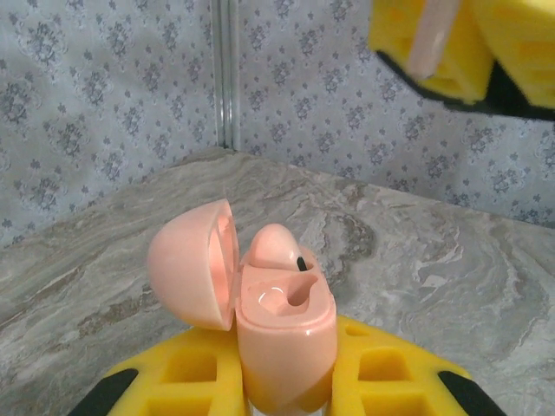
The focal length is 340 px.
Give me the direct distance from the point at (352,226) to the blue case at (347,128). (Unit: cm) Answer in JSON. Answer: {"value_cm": null}
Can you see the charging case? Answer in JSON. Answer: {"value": true}
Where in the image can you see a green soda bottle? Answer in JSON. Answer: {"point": null}
